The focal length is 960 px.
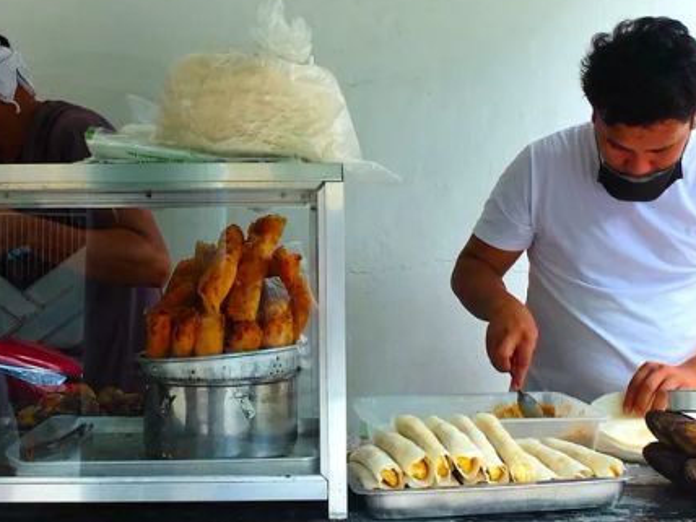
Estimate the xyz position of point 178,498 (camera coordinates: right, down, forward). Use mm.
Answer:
(-242, 339, 1352)

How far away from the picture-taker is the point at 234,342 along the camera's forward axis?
4.55 ft

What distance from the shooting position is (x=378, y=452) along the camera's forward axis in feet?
4.70

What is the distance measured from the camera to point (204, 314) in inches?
55.4

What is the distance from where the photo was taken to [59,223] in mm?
1542

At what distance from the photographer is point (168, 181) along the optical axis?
134cm

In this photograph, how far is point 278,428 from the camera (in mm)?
1407

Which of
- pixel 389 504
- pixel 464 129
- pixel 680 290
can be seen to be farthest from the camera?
pixel 464 129

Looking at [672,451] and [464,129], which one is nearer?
[672,451]

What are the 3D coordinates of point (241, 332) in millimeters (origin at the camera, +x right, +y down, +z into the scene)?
(-156, 105, 1393)

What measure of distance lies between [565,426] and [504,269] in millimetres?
924

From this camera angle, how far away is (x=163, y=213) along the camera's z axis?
1520mm

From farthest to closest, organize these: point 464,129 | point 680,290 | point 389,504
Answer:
1. point 464,129
2. point 680,290
3. point 389,504

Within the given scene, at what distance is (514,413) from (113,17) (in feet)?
5.66

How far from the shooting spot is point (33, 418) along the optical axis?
155cm

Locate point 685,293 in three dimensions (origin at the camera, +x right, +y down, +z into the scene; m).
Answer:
(0.85, 0.08, 2.50)

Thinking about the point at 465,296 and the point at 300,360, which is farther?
the point at 465,296

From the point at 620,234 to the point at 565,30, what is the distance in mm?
845

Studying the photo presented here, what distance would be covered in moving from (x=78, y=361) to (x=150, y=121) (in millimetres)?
442

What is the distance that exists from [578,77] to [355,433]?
173 cm

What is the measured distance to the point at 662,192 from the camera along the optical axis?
7.99ft

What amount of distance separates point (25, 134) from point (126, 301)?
0.79m
